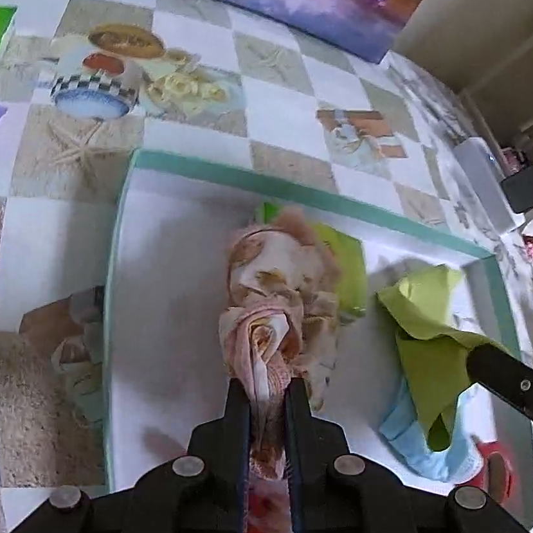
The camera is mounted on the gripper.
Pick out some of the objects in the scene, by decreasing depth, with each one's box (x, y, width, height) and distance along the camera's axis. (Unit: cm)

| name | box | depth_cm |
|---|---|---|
| red object | [464, 441, 52, 64] | 23.5 |
| red object | [82, 52, 42, 24] | 20.4 |
| light blue cloth | [379, 378, 104, 107] | 20.2 |
| green cloth | [377, 266, 121, 185] | 19.7 |

